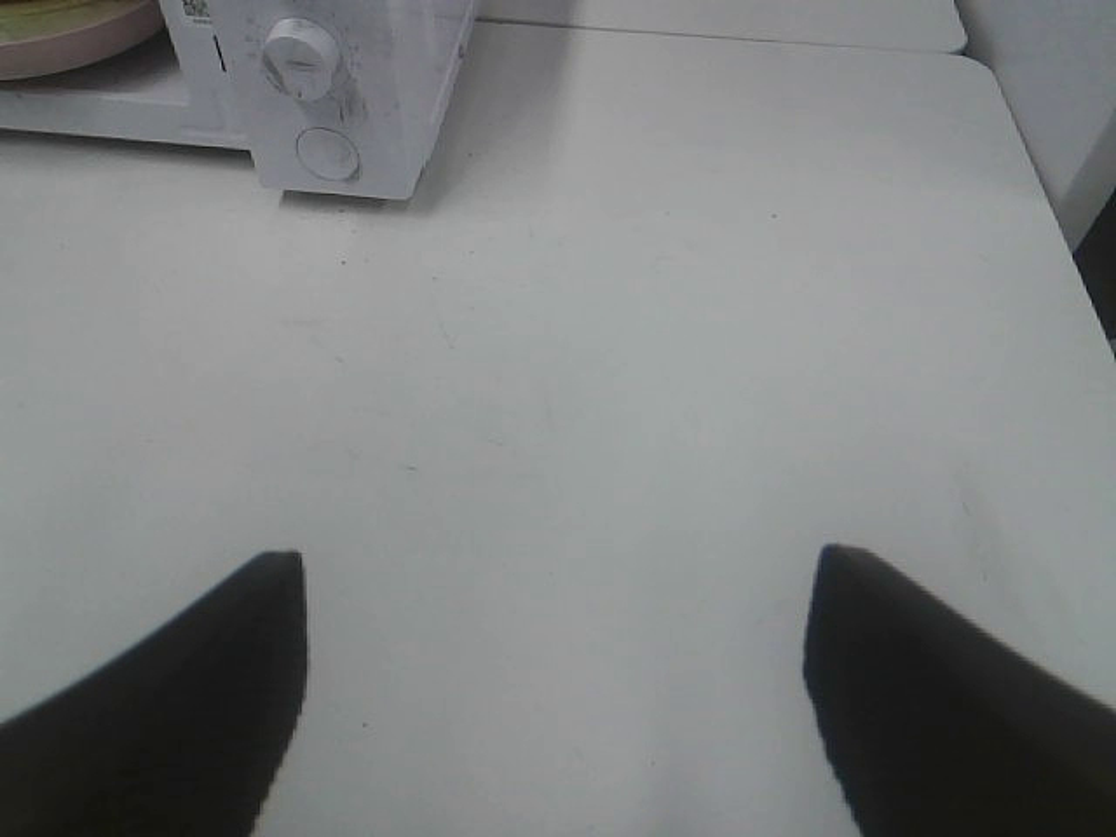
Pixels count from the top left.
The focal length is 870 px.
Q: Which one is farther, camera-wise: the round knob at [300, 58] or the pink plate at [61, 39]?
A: pink plate
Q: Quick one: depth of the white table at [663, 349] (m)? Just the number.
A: 0.476
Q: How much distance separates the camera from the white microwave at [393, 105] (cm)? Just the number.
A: 47.3
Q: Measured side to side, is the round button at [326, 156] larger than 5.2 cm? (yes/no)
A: no
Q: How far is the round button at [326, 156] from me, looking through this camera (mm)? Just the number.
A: 503
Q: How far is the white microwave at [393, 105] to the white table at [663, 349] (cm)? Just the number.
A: 19.8
